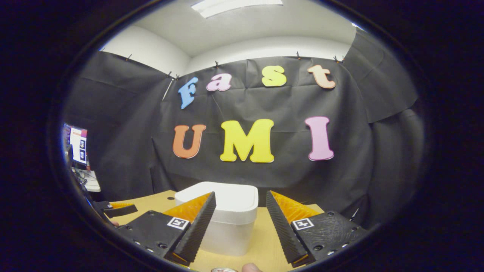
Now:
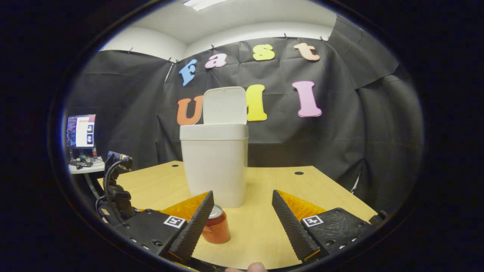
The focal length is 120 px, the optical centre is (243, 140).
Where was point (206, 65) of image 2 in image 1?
[208, 86]
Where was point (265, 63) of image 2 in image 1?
[275, 90]
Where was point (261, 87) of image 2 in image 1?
[270, 122]
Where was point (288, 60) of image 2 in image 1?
[301, 87]
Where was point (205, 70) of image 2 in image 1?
[206, 93]
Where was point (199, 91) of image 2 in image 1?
[198, 119]
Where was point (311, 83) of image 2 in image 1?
[326, 119]
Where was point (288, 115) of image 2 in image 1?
[297, 158]
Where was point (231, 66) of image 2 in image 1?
[236, 91]
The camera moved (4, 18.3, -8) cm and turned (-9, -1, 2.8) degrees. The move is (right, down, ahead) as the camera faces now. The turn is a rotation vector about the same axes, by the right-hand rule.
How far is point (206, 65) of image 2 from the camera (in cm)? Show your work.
Same point in image 1: (208, 86)
Lens distortion: too large to triangulate
Depth by eye ~ 94.8 cm
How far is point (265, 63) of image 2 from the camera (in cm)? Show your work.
Same point in image 1: (275, 90)
Lens distortion: too large to triangulate
Depth by eye ~ 78.2 cm
